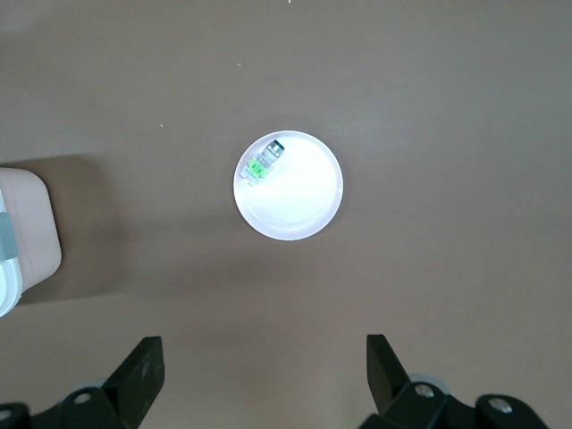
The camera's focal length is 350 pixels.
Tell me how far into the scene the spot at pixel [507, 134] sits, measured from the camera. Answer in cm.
58.0
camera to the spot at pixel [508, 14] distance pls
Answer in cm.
55.4
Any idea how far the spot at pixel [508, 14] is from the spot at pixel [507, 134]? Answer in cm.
19.0
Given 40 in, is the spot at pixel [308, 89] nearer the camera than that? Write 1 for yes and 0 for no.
1
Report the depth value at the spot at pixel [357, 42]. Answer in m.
0.565
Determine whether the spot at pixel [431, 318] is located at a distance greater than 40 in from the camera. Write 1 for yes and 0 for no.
0
